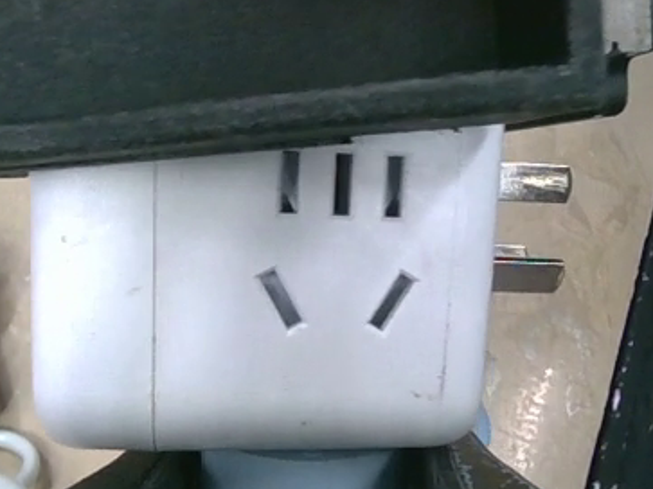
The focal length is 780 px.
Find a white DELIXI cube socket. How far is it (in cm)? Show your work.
Location: (265, 279)
Opposite edges: (33, 297), (490, 285)
Size in pixels = √((490 - 33)² + (297 - 285)²) = 457 px
Physical size ≈ 5.5 cm
Distance = focal length × physical size / size in pixels = 780 × 5.5 / 457 = 9.4 cm
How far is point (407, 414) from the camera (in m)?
0.10
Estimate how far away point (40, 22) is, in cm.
7.6
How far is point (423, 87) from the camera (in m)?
0.07
